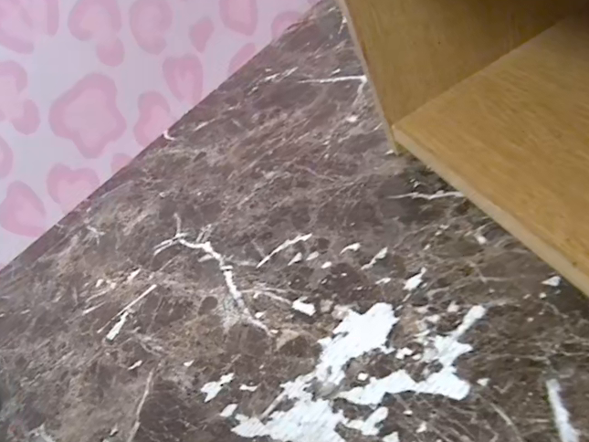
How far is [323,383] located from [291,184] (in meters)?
0.214

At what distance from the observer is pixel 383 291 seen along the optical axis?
0.346 metres

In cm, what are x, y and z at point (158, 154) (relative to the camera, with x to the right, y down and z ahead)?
(-15.2, -6.3, 69.9)

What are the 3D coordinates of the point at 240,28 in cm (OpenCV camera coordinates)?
(-7.1, -22.1, 84.6)

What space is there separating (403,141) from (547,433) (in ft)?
0.771

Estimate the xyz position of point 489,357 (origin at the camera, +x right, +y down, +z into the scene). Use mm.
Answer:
(88, 59, 277)

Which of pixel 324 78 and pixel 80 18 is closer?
pixel 324 78

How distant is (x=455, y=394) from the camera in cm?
26.7

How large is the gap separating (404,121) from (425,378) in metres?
0.206

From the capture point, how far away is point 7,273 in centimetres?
64.1

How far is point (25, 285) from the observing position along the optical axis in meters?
0.589

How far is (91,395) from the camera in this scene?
1.290ft

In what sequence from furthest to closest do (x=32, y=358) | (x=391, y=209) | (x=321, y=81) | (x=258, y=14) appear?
1. (x=258, y=14)
2. (x=321, y=81)
3. (x=32, y=358)
4. (x=391, y=209)

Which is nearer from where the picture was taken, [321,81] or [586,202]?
[586,202]

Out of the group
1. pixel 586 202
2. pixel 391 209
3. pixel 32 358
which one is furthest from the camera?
pixel 32 358

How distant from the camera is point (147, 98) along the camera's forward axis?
2.580ft

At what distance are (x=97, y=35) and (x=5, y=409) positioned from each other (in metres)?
0.448

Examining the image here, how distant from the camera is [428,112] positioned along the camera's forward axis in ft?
1.428

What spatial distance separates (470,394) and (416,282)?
8.4 centimetres

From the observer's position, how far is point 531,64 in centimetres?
42.4

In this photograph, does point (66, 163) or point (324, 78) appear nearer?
point (324, 78)

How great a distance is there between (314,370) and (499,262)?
109mm

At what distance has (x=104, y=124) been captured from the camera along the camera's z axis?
0.758m
